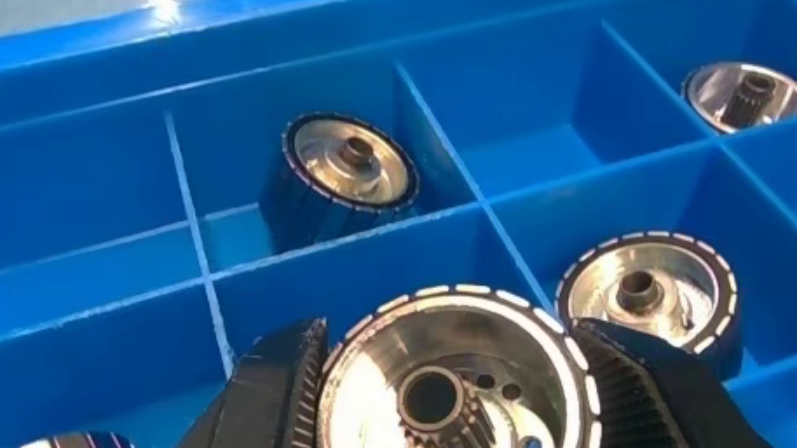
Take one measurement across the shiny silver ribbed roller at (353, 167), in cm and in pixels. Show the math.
Actual size ≈ 3.6 cm
Opposite edges: (263, 191), (405, 154)
Size in pixels = √((405 − 263)² + (191 − 154)²) = 147 px
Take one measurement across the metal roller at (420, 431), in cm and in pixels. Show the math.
Actual size ≈ 3.6 cm
Opposite edges: (318, 431), (600, 431)
Size in pixels = 600 − 318 = 282 px
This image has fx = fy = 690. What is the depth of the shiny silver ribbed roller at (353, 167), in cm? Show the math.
Distance from the camera = focal length × actual size / size in pixels = 690 × 3.6 / 147 = 16.9 cm
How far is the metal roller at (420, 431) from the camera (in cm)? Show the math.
Distance from the camera = focal length × actual size / size in pixels = 690 × 3.6 / 282 = 8.8 cm
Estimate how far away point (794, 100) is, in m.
0.176
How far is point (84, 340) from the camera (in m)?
0.128
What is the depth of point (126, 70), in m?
0.145
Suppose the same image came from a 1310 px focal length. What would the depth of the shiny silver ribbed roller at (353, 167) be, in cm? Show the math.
Distance from the camera = focal length × actual size / size in pixels = 1310 × 3.6 / 147 = 32.1 cm
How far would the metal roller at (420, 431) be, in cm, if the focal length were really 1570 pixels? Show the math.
Distance from the camera = focal length × actual size / size in pixels = 1570 × 3.6 / 282 = 20.0 cm
